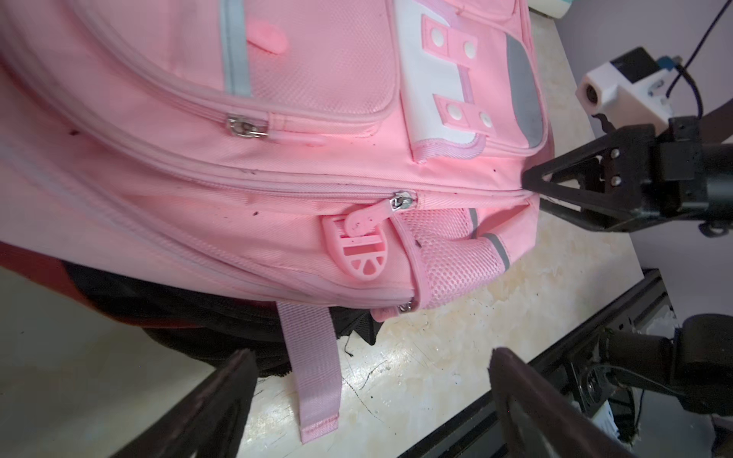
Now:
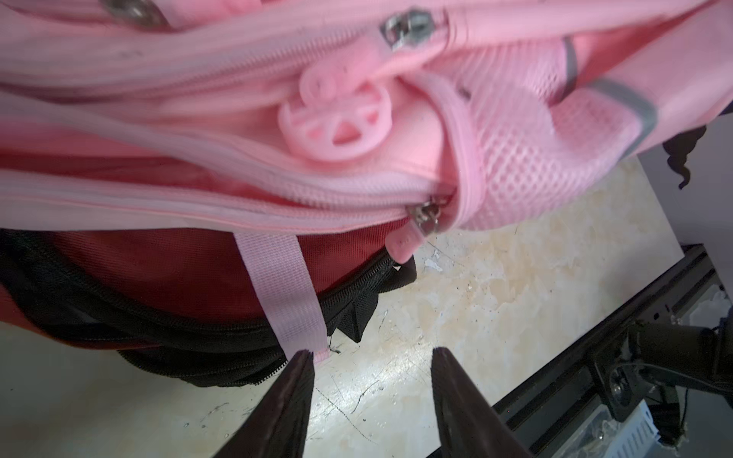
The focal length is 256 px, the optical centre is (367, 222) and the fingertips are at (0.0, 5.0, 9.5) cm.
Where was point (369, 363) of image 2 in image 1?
[378, 342]
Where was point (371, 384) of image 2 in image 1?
[379, 363]
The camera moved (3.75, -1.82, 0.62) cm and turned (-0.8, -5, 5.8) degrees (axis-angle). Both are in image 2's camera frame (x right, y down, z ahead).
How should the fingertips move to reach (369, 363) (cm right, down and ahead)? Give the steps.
In image 1: (378, 342)
Lens distortion: small
Corrected for the turn = (378, 342) rotated by (0.8, 5, -5.8) degrees = (412, 336)
Disparity in x = 412 - 369 = 43 px
Pixels from centre = 412 - 367 = 45 px
Depth = (focal length × move right - pixels from centre × move ahead) / disparity = (256 × 3.75 - 45 × 0.62) / 43 = (960 - 27.9) / 43 = 932.1 / 43 = 21.7 cm
Right of the camera ≈ 0.1 cm
Down from the camera ≈ 11.2 cm
From the fingertips = (right, down, depth) - fingertips = (0.1, 11.2, 21.7) - (0.0, 5.0, 9.5) = (0.1, 6.2, 12.2) cm
Between the fingers? no
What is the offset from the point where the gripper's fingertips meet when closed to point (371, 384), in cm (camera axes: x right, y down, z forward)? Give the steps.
In image 1: (379, 363)
Lens distortion: small
Corrected for the turn = (379, 363) rotated by (0.8, 5, -5.8) degrees = (415, 357)
Disparity in x = 415 - 371 = 44 px
Pixels from centre = 415 - 367 = 48 px
Depth = (focal length × move right - pixels from centre × move ahead) / disparity = (256 × 3.75 - 48 × 0.62) / 44 = (960 - 29.76) / 44 = 930.24 / 44 = 21.1 cm
Right of the camera ≈ 0.3 cm
Down from the camera ≈ 12.5 cm
From the fingertips = (right, down, depth) - fingertips = (0.3, 12.5, 21.1) - (0.0, 5.0, 9.5) = (0.3, 7.5, 11.6) cm
Between the fingers? no
